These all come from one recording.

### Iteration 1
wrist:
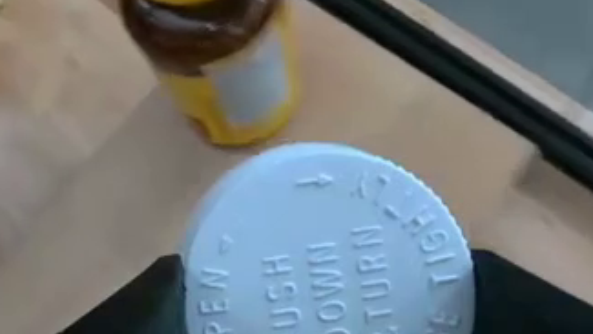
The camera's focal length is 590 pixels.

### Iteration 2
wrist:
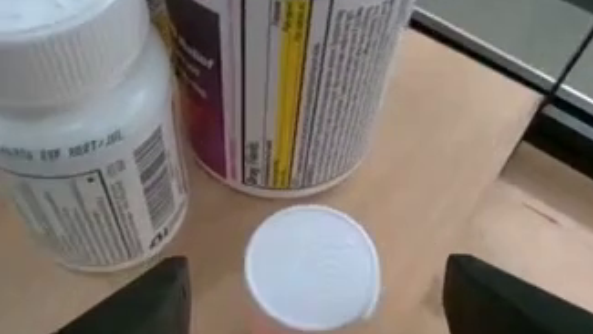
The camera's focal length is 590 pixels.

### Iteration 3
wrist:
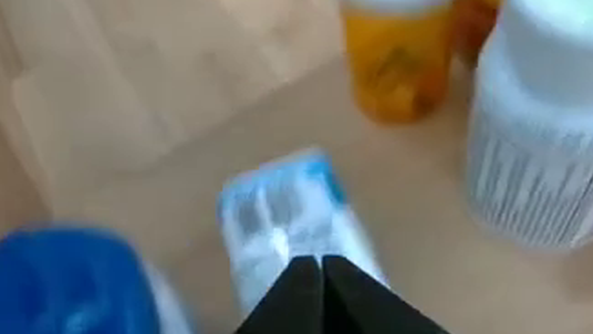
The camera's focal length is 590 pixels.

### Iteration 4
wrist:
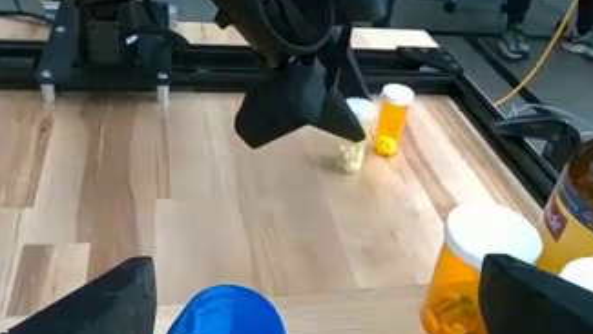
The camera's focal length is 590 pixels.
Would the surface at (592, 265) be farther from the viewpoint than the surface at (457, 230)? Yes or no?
no

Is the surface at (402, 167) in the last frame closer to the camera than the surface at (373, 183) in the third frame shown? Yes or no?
no

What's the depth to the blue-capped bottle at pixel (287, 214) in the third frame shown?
16.1 cm

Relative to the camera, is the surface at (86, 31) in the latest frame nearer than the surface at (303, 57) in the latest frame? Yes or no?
no

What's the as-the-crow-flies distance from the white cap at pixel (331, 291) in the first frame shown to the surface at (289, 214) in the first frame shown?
1.5 cm

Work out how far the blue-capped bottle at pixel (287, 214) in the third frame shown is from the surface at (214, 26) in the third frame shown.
21.6 cm

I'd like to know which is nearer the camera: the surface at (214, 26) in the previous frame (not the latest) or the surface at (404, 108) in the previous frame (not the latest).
the surface at (404, 108) in the previous frame (not the latest)

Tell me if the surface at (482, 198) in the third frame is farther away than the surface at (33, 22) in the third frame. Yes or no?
no

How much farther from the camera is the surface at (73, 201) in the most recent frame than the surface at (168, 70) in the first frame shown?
18.3 cm

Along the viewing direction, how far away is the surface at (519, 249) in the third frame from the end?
24.2 cm

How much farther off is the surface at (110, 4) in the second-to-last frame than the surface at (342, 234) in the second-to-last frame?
21.9 cm

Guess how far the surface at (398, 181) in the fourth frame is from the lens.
51.1 cm

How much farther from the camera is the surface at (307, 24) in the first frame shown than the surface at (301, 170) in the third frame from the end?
18.1 cm

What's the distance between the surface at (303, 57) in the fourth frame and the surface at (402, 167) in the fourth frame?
16.8 cm

